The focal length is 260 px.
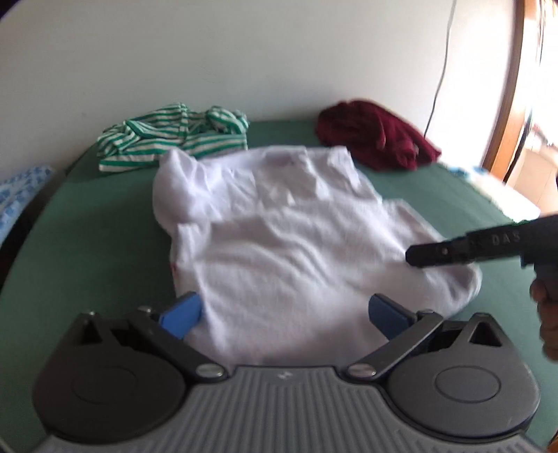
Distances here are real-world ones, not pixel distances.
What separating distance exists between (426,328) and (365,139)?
46.1 cm

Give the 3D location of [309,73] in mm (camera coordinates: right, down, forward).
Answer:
(63, -414, 589)

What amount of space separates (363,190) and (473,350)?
0.27 meters

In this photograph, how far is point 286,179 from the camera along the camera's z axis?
1.001 ft

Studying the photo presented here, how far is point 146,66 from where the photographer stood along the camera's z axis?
1.430ft

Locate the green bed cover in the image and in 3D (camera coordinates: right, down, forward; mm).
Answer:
(105, 223), at (-203, -11, 247)

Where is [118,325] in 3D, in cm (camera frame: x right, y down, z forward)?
(-6.1, 3.4, 7.8)

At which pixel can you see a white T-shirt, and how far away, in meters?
(296, 244), 0.206 meters

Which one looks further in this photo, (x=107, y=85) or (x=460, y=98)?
(x=460, y=98)

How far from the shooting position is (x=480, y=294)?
8.15 inches

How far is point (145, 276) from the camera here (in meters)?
0.20

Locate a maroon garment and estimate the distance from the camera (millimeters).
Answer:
[377, 136], 462 millimeters

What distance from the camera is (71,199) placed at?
279 mm

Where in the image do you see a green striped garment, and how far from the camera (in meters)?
[174,136], 0.383 meters

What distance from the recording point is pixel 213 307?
0.15m

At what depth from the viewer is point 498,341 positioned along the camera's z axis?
65mm

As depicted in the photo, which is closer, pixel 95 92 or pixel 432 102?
pixel 95 92

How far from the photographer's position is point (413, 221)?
0.27 metres

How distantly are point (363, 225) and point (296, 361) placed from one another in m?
0.14

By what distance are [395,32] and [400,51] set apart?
2.68 inches
